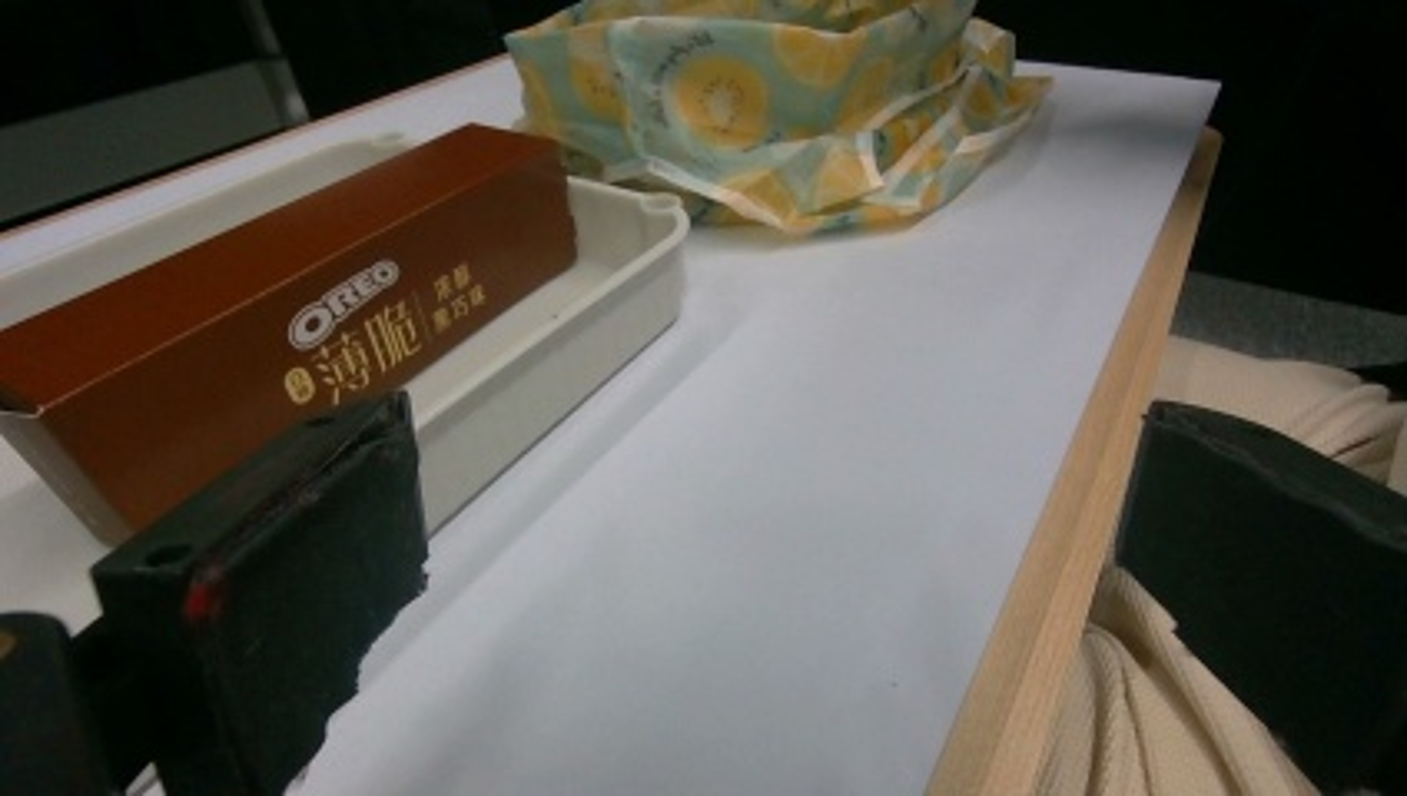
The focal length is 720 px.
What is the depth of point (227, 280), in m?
0.208
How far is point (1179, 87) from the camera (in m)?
0.467
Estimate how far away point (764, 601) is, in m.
0.181
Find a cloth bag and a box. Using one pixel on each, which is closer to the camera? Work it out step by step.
Cloth bag: pixel (814, 114), depth ≈ 32.3 cm
Box: pixel (290, 316), depth ≈ 21.0 cm
Comparison: 21.0 < 32.3
Answer: box
